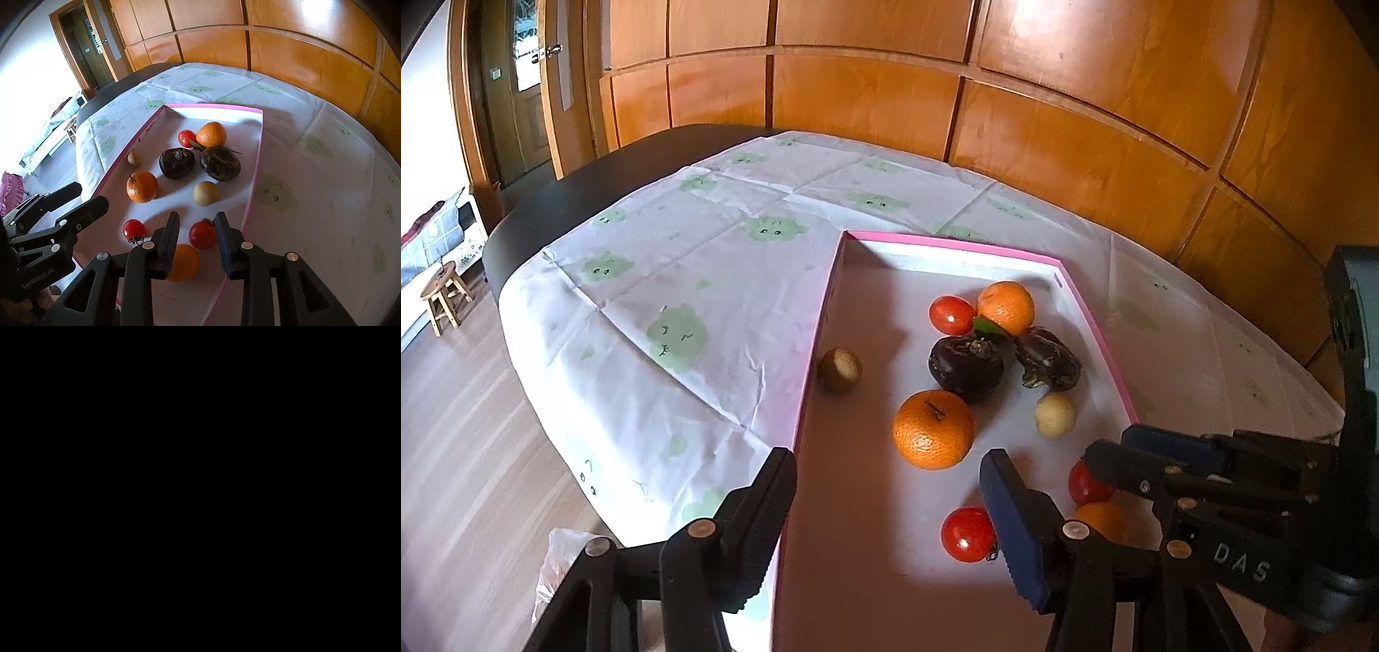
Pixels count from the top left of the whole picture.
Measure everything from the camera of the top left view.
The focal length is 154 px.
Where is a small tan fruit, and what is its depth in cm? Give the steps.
Pixel: (205, 193)
Edge pixels: (193, 193), (219, 193)
Apparent size = 219 − 193 = 26 px
Actual size ≈ 2.7 cm
Distance from the camera = focal length × actual size ÷ apparent size = 154 × 2.7 ÷ 26 = 16.0 cm
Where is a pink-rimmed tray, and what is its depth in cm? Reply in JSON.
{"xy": [239, 193], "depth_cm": 17.1}
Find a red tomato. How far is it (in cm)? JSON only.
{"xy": [202, 234], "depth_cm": 13.2}
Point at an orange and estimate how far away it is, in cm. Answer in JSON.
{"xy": [184, 263], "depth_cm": 11.3}
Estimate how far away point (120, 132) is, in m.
0.30
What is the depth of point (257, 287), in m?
0.05
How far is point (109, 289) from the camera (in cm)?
4.8
